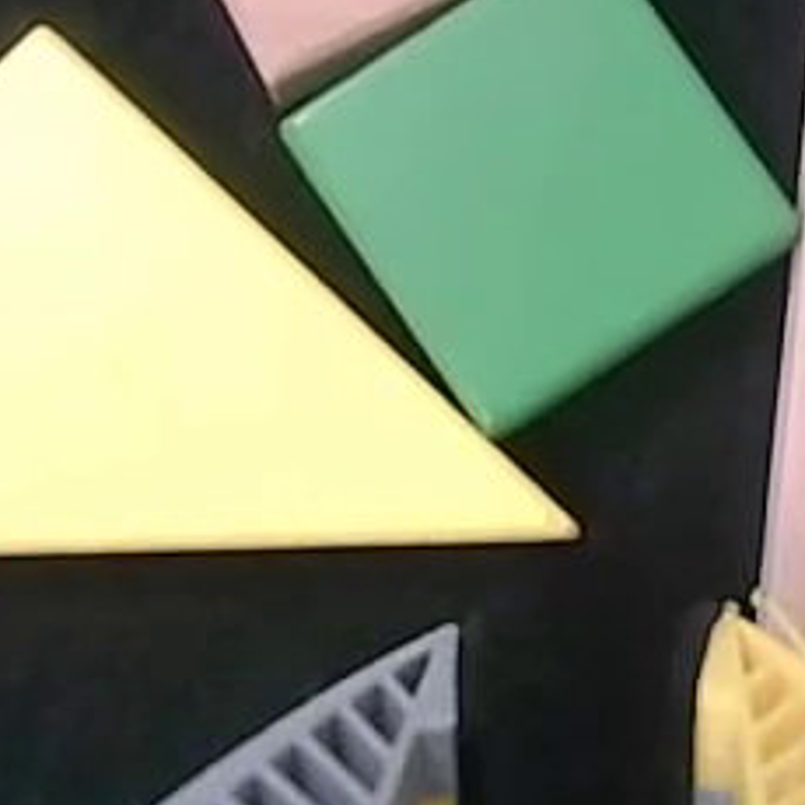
- the green square width (real): 0.037 m
